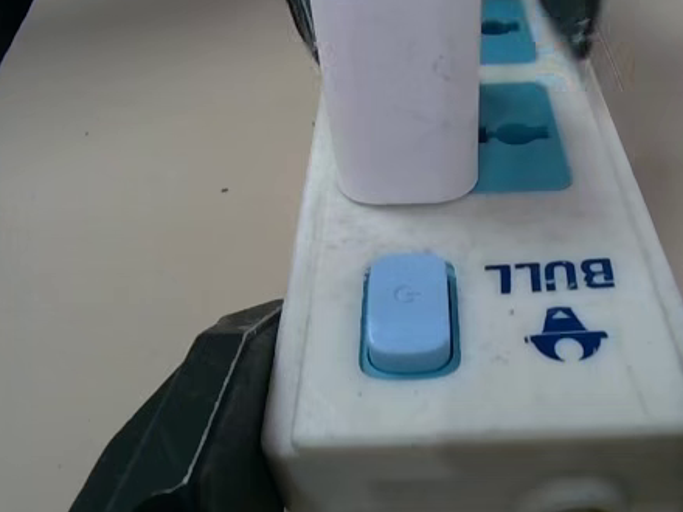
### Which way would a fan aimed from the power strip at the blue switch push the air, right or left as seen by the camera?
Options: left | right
left

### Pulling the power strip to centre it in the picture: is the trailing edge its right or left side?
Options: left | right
right

